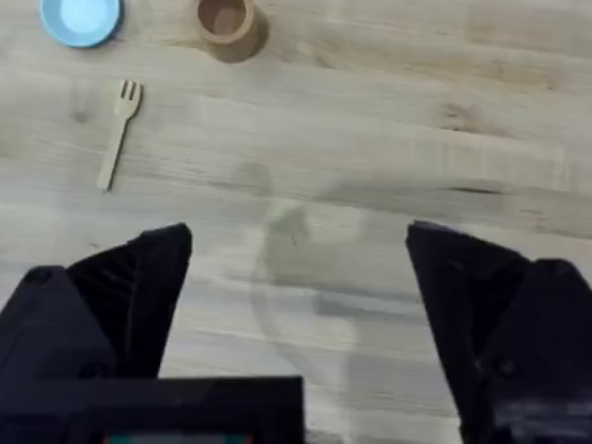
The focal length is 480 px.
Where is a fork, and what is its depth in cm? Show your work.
Location: (126, 106)
Edges: (99, 187), (134, 81)
Size in pixels = √((134 - 99)² + (187 - 81)²) = 112 px
True size ≈ 11.4 cm
Depth = focal length · true size / size in pixels = 480 · 11.4 / 112 = 48.9 cm
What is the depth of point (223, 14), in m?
0.466
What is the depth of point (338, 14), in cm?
48.6
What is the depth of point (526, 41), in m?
0.487
